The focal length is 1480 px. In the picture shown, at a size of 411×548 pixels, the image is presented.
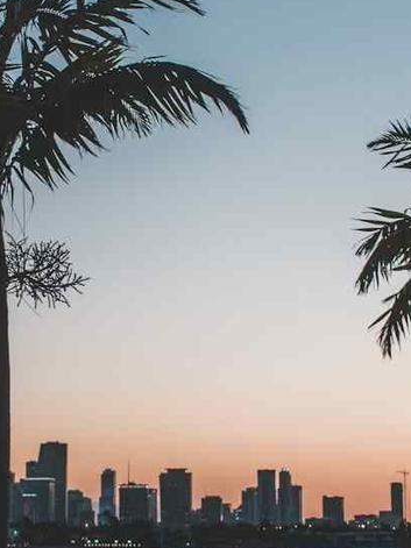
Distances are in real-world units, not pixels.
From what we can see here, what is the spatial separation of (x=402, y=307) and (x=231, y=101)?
692 centimetres

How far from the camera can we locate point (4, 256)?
13678 mm

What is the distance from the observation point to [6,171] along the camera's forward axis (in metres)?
14.1

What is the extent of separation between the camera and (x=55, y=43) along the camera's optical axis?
44.7ft

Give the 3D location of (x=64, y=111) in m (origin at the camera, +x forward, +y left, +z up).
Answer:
(13.81, 1.31, 1.52)

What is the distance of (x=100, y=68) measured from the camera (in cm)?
1364

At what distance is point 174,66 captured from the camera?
13614 mm

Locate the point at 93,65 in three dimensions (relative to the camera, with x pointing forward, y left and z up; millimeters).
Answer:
(13533, 1020, 1902)

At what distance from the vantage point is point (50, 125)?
45.5 ft

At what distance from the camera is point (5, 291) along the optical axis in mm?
13537

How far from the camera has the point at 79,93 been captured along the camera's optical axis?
1378 centimetres

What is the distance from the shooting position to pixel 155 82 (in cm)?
1363

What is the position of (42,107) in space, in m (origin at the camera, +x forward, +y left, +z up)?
(13.75, 1.51, 1.55)
